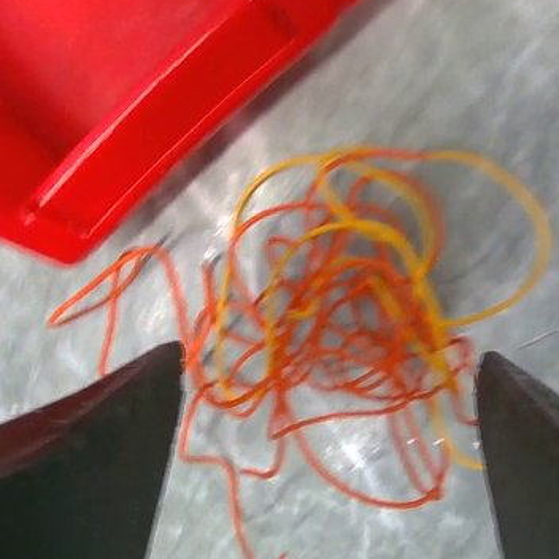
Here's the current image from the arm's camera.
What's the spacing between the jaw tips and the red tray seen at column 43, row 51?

15.9 centimeters

